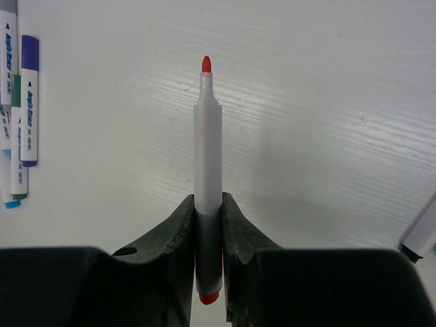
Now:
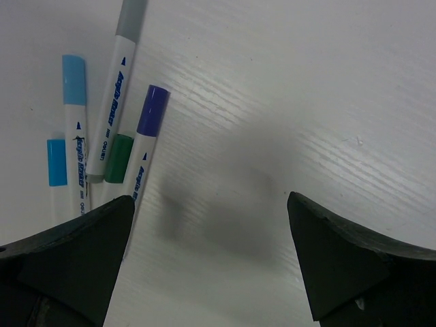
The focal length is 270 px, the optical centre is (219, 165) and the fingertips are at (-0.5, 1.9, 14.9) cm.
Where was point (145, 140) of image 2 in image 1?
[28, 72]
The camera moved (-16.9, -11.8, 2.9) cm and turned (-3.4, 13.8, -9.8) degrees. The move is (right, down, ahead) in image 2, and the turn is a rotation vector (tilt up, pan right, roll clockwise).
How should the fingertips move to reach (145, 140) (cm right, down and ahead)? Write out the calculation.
Match in image 1: (28, 72)
Lens distortion: small
Corrected for the turn = (28, 72) rotated by (3.4, -13.8, 9.8) degrees = (-73, -18)
Parallax in x = -73 − 145 = -218 px
Pixels from centre = -73 − 219 = -292 px
Depth = (focal length × move right − pixels from centre × move ahead) / parallax = (270 × (-16.9) − (-292) × 2.9) / (-218) = (-4563 − (-846.8)) / (-218) = -3716.2 / (-218) = 17.0 cm
Right of the camera = (x − centre x) × depth / focal length = (145 − 219) × 17.0 / 270 = -4.7 cm
Down from the camera = (y − centre y) × depth / focal length = (140 − 165) × 17.0 / 270 = -1.6 cm
Offset = (right, down, depth) − fingertips = (-4.7, -1.6, 17.0) − (-0.5, 1.9, 14.9) = (-4.2, -3.5, 2.1) cm
Is that point where the fingertips would close? no
